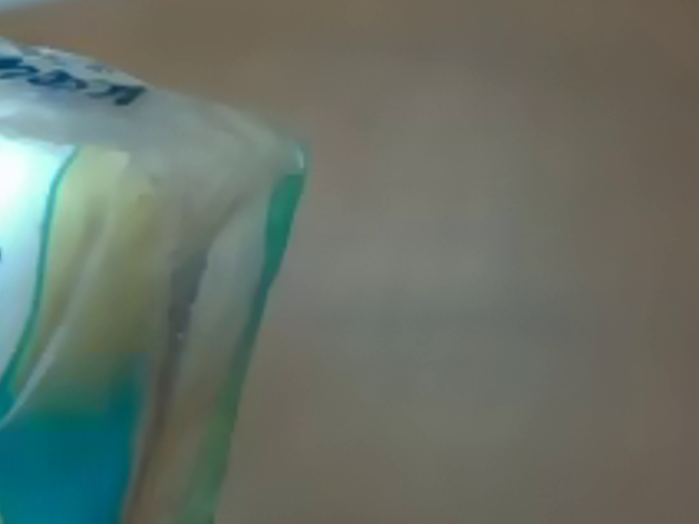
Point (631, 420) is at a depth of 41.0 centimetres.
The camera is separated from point (677, 268) by 41.8 centimetres.
Between point (413, 489) and point (41, 182), the more distant from the lens is point (413, 489).
Point (595, 308) is at a depth of 41.4 centimetres.
The z-distance from the camera to point (328, 252) is 41.1 centimetres.
